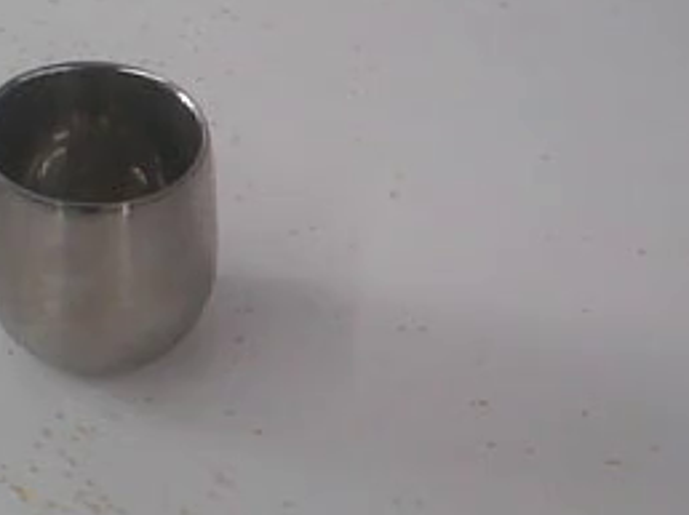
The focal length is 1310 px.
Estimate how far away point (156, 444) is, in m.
0.405
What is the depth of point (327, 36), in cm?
55.1
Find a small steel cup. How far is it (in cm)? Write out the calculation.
Pixel: (92, 164)
Endpoints: (94, 62), (94, 374)
Apparent size = 374 - 62 = 312 px
Real size ~ 9.5 cm
Distance from the camera = focal length * real size / apparent size = 1310 * 9.5 / 312 = 39.9 cm
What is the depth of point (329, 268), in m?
0.461
